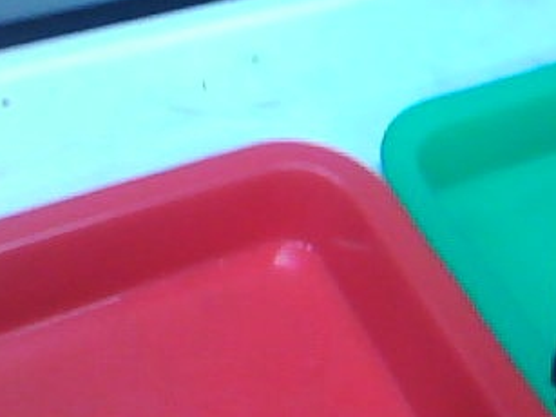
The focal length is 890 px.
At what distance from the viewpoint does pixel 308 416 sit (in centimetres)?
28.8

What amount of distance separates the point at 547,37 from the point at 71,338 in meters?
0.266

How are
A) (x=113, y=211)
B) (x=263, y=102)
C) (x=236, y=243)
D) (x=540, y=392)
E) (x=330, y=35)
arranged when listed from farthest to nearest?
1. (x=330, y=35)
2. (x=263, y=102)
3. (x=236, y=243)
4. (x=113, y=211)
5. (x=540, y=392)

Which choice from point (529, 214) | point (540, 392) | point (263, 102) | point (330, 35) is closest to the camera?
point (540, 392)

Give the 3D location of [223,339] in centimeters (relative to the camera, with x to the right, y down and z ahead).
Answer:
(-1.8, 4.3, 30.0)

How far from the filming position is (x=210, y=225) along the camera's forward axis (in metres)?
0.311

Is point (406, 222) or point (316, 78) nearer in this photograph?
point (406, 222)

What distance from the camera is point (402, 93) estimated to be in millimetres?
388

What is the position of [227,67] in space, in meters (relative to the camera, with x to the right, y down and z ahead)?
(-0.022, -0.062, 0.387)

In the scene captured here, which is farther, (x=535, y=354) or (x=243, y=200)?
(x=243, y=200)

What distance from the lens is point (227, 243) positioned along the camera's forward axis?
0.319 meters

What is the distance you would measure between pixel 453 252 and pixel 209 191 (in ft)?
0.275

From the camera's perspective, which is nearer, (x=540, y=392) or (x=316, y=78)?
(x=540, y=392)

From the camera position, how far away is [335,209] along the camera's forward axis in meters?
0.315

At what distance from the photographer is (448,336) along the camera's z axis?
275 millimetres

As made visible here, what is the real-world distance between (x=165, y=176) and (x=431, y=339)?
102 mm

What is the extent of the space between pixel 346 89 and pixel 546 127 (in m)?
0.084

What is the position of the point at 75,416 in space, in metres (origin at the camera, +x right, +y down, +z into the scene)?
(-0.062, 0.063, 0.280)

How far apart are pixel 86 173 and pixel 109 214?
5.7cm

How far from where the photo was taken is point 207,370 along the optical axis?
293 mm

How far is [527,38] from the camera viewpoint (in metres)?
0.422

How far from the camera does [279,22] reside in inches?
16.19

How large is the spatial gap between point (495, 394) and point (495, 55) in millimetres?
198
